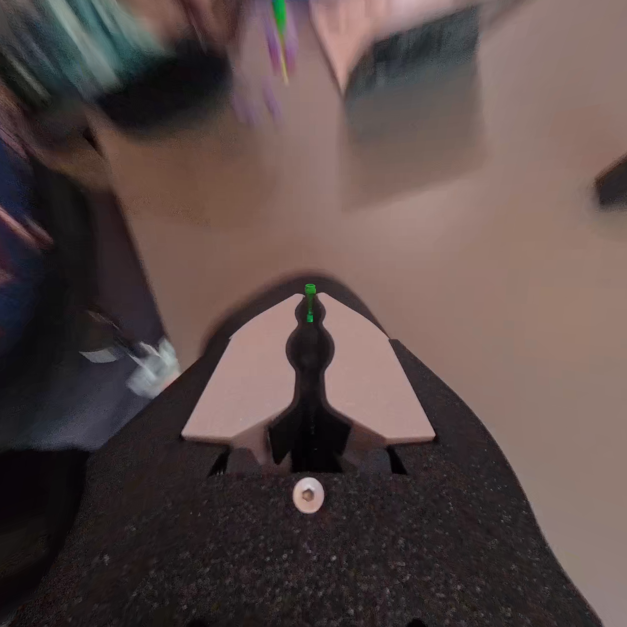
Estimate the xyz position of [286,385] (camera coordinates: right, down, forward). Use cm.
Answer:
(-0.8, 2.1, 7.8)

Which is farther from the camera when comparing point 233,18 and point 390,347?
point 233,18

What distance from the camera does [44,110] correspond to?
0.252 meters

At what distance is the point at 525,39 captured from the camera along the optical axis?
0.214 meters

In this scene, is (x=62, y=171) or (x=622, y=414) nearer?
(x=622, y=414)

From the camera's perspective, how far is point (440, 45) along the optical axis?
0.201m

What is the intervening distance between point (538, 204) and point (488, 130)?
0.071m

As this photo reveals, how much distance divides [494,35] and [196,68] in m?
0.253

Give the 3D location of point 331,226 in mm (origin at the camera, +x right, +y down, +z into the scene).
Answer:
(14, -68, 205)

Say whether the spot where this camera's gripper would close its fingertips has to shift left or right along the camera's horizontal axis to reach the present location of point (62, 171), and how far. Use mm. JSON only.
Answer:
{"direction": "left", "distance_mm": 231}

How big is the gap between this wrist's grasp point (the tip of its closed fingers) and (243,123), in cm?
19.1

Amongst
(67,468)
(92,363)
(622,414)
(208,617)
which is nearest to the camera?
(208,617)

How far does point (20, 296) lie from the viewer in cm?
17.3

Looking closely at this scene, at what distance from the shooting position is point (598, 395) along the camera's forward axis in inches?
6.30

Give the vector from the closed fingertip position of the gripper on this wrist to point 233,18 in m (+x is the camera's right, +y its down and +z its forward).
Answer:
(-0.052, -0.191, 0.033)

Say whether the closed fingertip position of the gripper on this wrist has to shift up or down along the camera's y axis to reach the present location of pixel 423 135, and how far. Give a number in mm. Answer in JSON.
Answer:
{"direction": "up", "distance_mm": 134}

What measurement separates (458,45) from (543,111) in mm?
84

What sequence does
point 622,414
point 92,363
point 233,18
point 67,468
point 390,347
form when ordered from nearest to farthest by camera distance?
point 390,347 < point 622,414 < point 233,18 < point 92,363 < point 67,468

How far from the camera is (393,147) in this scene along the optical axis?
8.30 inches

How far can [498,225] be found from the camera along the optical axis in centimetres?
18.9

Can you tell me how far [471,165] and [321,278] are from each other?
0.144 meters

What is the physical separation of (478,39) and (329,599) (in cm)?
34.7

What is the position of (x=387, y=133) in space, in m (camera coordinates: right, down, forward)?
(0.060, -0.146, 0.213)

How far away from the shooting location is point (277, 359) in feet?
0.285

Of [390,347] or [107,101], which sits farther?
[107,101]

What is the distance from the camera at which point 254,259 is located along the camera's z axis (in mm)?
207

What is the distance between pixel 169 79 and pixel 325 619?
34.0 cm
